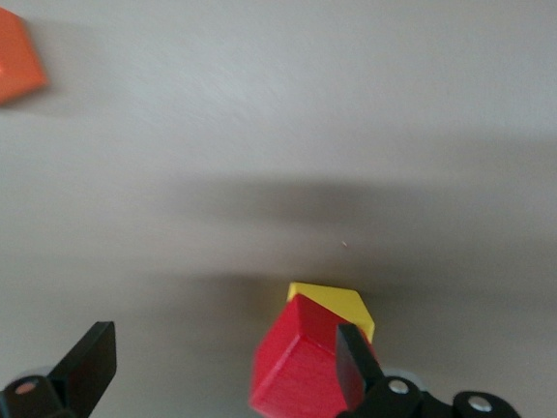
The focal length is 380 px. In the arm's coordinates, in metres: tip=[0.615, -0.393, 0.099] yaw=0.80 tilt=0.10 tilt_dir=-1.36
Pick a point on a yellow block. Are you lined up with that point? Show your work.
Yellow block: at (345, 302)
Going straight down, the gripper lands at: (245, 246)
Error right in the picture ≈ 0.069 m
Error up in the picture ≈ -0.031 m
Picture right, in the arm's axes = (cos(yaw), sin(yaw)) = (cos(0.80), sin(0.80)) = (0.697, 0.717)
Picture up, in the arm's axes = (-sin(yaw), cos(yaw)) = (-0.717, 0.697)
Move = error right * picture right + error up * picture up = 0.069 * (0.697, 0.717) + (-0.031) * (-0.717, 0.697) = (0.070, 0.028) m
Goal = tip + move = (0.615, -0.393) + (0.070, 0.028) = (0.685, -0.365) m
Distance to move = sqrt(0.070^2 + 0.028^2) = 0.075 m
Lined up (within 0.02 m)? 0.075 >= 0.02, so no
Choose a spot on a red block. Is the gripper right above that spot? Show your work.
Red block: at (296, 384)
Going straight down, the gripper lands at: (245, 246)
Error right in the picture ≈ 0.032 m
Error up in the picture ≈ -0.046 m
Picture right, in the arm's axes = (cos(yaw), sin(yaw)) = (cos(0.80), sin(0.80)) = (0.697, 0.717)
Picture up, in the arm's axes = (-sin(yaw), cos(yaw)) = (-0.717, 0.697)
Move = error right * picture right + error up * picture up = 0.032 * (0.697, 0.717) + (-0.046) * (-0.717, 0.697) = (0.055, -0.009) m
Goal = tip + move = (0.615, -0.393) + (0.055, -0.009) = (0.670, -0.402) m
Distance to move = sqrt(0.055^2 + (-0.009)^2) = 0.056 m
Lined up (within 0.02 m)? 0.056 >= 0.02, so no
